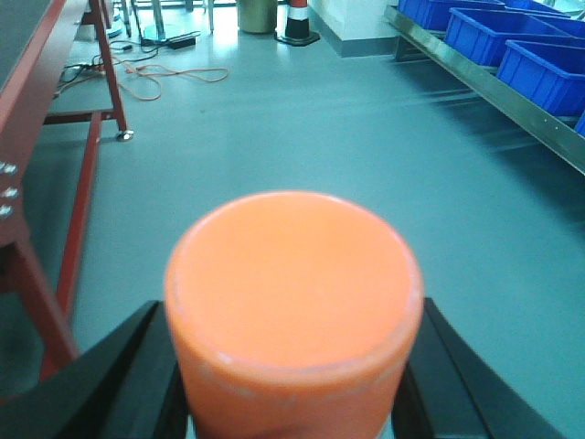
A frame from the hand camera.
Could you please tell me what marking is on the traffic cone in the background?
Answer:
A white band
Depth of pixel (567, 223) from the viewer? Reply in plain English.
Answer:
Relative to the camera, pixel (567, 223) sits at a depth of 1.73 meters.
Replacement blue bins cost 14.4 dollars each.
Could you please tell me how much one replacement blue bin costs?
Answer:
One replacement blue bin costs 14.4 dollars.
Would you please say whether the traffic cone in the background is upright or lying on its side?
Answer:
Upright
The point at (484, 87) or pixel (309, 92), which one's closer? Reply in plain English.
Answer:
Between the point at (484, 87) and pixel (309, 92), the nearer to the camera turns out to be the point at (484, 87).
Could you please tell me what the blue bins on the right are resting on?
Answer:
The blue bins are resting on a long metal rack.
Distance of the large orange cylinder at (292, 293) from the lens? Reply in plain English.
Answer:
The range from the camera to the large orange cylinder at (292, 293) is 0.09 meters.
